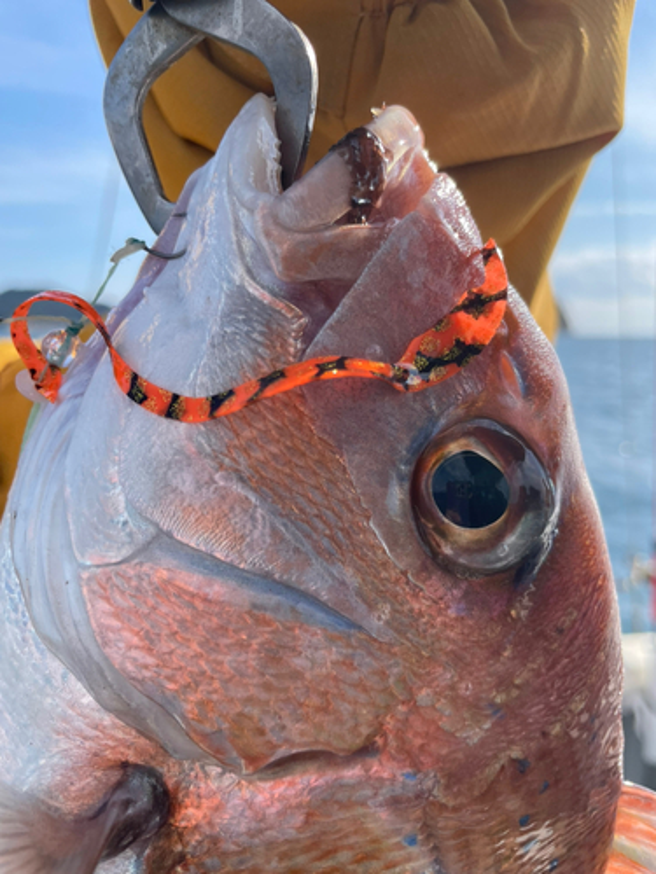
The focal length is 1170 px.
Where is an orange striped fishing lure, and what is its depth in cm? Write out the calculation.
Pixel: (403, 373)
Edge pixels: (35, 380), (494, 334)
Apparent size = √((494 - 35)² + (380 - 334)²) = 461 px
True size ≈ 9.5 cm
Depth = focal length · true size / apparent size = 1170 · 9.5 / 461 = 24.1 cm
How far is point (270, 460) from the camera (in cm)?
24.4
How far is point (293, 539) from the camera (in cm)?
24.5
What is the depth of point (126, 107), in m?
0.296
